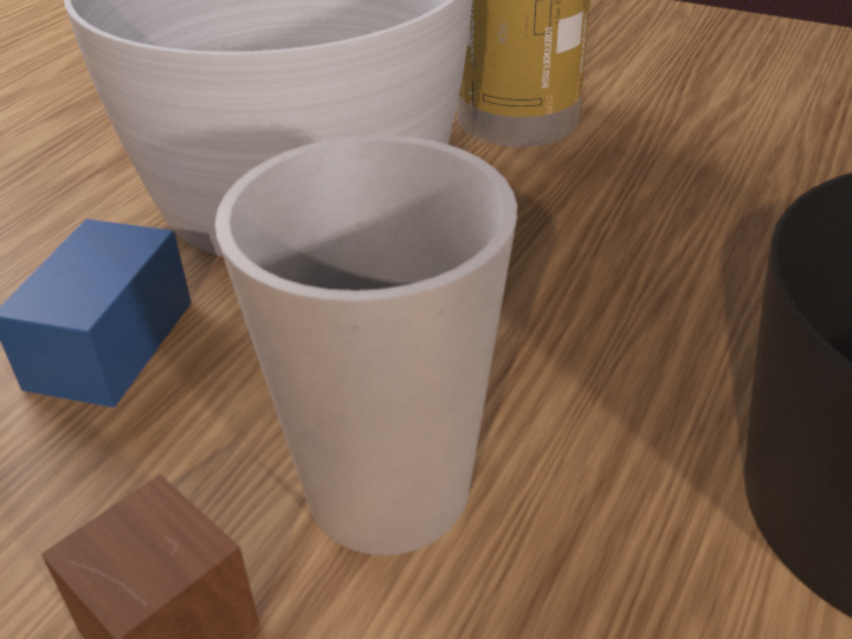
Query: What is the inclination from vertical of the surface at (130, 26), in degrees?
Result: 8°.
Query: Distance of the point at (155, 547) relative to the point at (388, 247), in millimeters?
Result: 93 mm.
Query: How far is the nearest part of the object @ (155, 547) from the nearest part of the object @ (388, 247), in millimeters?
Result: 26 mm.
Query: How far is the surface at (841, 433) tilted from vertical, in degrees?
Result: 6°.
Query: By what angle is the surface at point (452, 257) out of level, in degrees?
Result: 84°.
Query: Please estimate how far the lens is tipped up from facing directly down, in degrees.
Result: 50°.
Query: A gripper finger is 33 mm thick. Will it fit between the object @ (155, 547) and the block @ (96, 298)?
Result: Yes.
